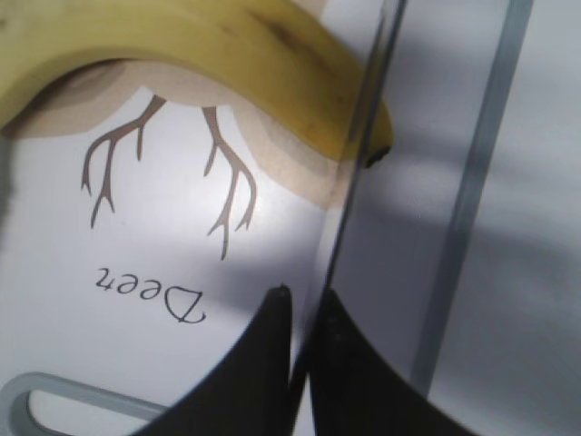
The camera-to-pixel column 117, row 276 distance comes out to 181 millimetres.
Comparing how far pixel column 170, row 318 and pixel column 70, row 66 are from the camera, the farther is pixel column 170, row 318.
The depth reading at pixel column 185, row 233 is 176 millimetres.
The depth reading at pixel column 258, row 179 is 172 millimetres.
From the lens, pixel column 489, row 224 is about 171 millimetres away.
